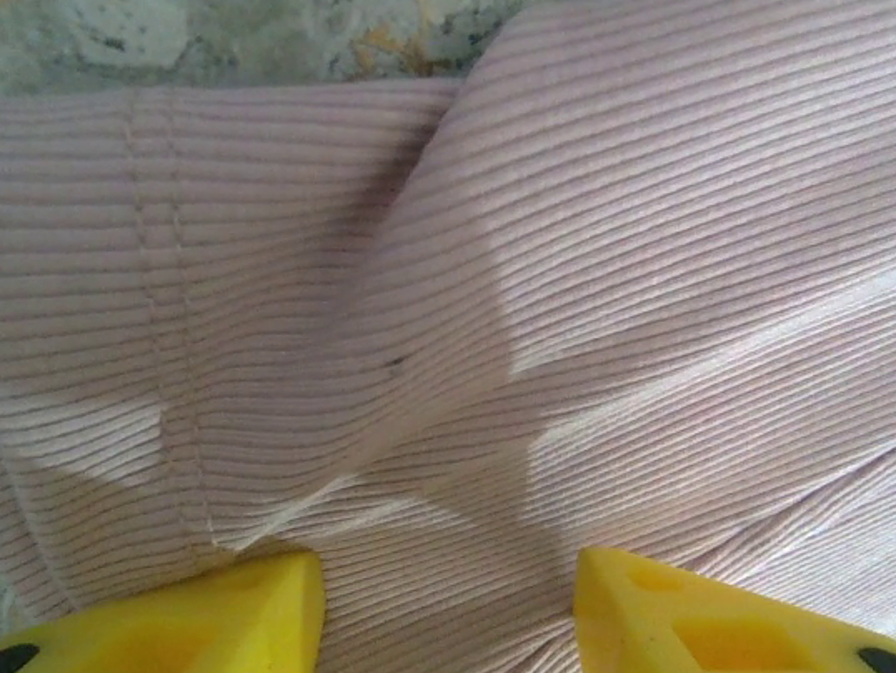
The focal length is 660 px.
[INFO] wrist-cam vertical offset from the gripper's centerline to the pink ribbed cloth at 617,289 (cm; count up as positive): 4.4
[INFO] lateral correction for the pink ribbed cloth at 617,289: right
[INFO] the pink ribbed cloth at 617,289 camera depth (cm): 7.6
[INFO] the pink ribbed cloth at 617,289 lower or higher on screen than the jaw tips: higher
